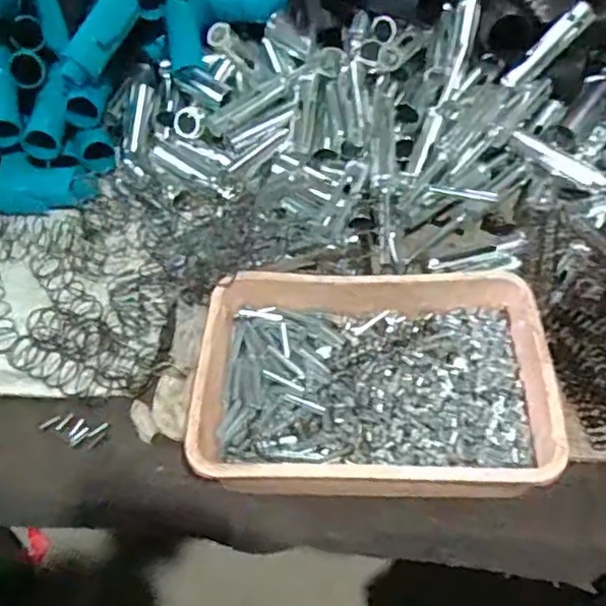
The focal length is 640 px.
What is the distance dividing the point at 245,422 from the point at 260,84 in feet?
0.943

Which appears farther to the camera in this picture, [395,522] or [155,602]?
[155,602]

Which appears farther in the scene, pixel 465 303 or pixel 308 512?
pixel 465 303

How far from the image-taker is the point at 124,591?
875 millimetres

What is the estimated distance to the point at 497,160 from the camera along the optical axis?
0.491m

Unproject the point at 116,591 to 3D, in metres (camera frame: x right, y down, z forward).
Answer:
(-0.255, 0.394, 0.873)

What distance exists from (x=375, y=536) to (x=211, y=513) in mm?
95

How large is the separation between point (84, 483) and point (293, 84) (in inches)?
13.31

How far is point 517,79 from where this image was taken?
49.1cm

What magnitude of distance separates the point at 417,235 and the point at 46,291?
27.8 cm

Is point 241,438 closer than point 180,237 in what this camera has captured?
Yes

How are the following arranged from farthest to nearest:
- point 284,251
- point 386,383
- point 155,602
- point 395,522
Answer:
point 155,602, point 284,251, point 386,383, point 395,522

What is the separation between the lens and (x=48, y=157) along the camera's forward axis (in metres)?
0.520

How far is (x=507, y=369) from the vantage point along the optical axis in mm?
390

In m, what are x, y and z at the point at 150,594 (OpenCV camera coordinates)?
(-0.209, 0.400, 0.878)

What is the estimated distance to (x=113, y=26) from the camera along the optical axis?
51.2 cm

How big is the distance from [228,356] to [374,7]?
0.328 m

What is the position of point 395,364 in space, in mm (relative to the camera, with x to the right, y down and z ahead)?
(58, 39, 402)

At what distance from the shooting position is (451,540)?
353mm

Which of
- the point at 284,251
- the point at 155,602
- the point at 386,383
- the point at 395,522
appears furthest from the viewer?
the point at 155,602

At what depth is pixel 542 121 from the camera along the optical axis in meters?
0.517

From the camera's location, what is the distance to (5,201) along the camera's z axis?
51.9cm

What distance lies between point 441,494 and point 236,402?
12.9 centimetres
